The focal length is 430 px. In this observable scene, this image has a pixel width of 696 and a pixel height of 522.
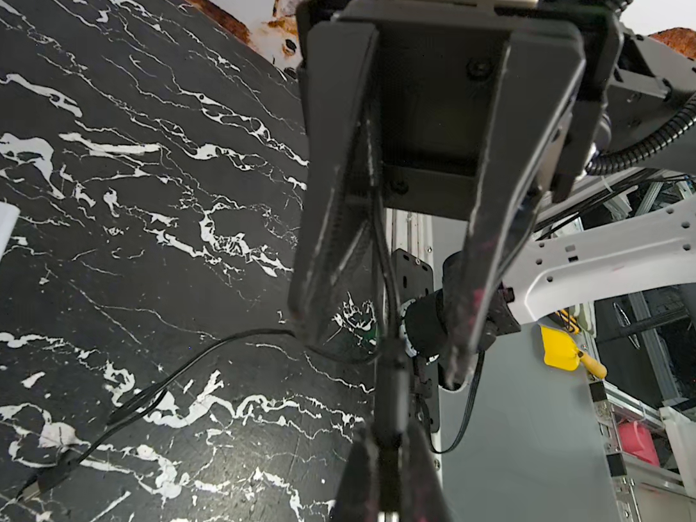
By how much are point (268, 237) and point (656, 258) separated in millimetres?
349

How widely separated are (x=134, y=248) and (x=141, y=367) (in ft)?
0.28

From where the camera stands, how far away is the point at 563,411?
683mm

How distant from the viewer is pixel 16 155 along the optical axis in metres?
0.33

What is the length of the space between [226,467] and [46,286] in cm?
17.2

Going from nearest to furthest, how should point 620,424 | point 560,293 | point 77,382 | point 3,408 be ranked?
1. point 3,408
2. point 77,382
3. point 560,293
4. point 620,424

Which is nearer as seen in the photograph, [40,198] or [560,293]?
[40,198]

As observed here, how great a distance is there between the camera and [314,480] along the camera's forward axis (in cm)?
38.3

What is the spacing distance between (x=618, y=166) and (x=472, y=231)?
0.527ft

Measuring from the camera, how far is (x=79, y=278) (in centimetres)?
32.7

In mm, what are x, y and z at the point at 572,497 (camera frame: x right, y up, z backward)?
(318, -306, -613)

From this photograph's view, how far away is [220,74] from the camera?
475 millimetres

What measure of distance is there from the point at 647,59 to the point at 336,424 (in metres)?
0.36

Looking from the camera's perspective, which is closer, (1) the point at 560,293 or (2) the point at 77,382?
(2) the point at 77,382

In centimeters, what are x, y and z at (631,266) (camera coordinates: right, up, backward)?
(23.9, -0.4, -34.2)

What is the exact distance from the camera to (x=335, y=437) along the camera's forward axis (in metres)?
0.41

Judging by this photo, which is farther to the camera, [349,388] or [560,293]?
[349,388]

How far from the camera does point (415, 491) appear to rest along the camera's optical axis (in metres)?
0.08

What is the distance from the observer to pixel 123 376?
1.061 ft

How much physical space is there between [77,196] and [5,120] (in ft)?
0.23

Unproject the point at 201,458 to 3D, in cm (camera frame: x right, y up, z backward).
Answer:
(-10.1, -12.8, -33.7)

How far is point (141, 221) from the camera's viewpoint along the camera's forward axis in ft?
1.20

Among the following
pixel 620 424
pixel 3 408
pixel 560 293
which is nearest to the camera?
pixel 3 408
